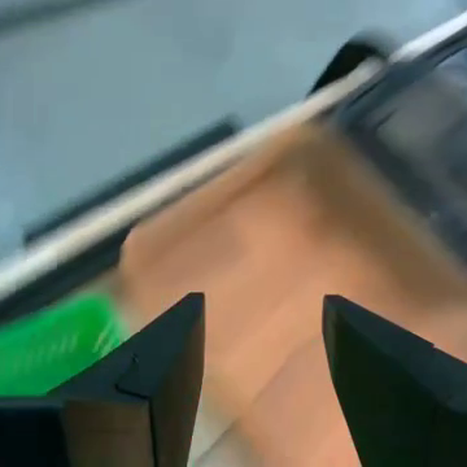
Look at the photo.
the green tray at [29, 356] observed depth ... 25.0 cm
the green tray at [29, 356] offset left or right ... 12.9 cm to the left
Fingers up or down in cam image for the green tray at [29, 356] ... down
